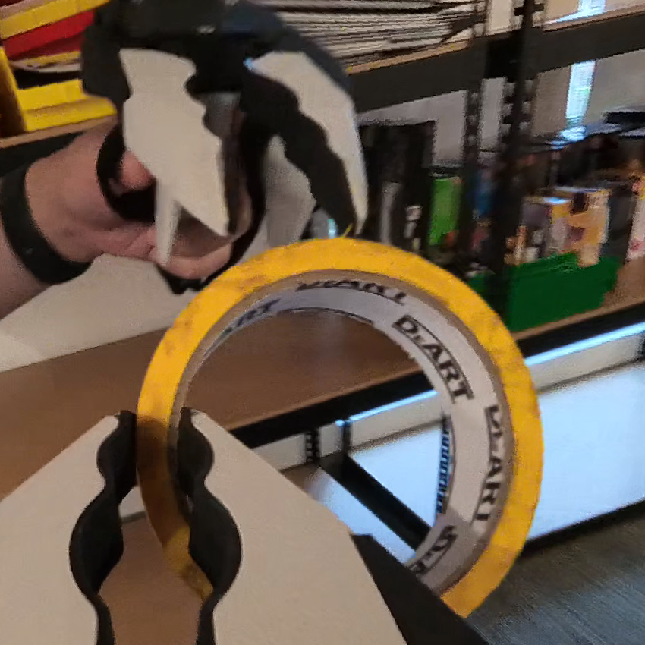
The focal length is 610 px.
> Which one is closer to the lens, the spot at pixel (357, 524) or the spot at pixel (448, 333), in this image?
the spot at pixel (448, 333)
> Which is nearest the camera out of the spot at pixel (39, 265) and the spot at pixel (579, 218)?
the spot at pixel (39, 265)
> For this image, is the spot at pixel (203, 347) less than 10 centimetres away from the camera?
nope
